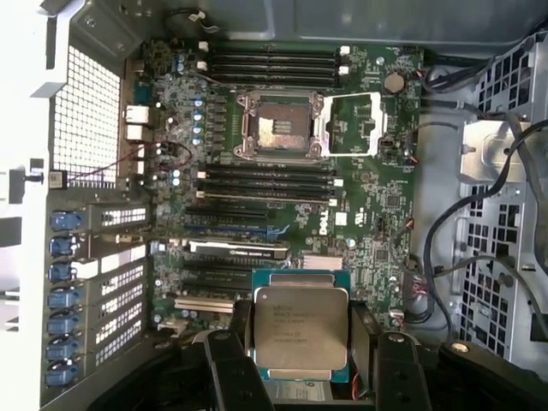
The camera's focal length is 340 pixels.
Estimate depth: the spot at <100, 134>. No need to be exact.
309 mm.
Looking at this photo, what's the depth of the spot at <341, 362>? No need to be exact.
157 mm from the camera.
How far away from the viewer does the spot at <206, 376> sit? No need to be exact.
About 103 mm from the camera.
